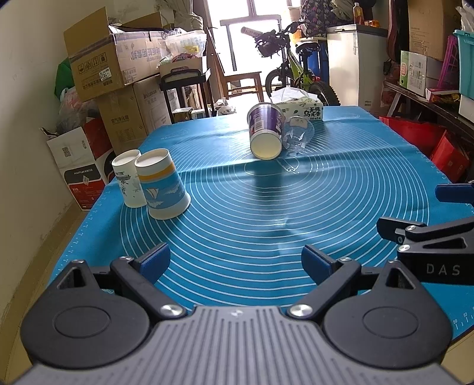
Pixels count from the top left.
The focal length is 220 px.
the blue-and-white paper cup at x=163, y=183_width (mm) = 52
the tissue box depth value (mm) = 488
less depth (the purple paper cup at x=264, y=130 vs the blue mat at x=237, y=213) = blue mat
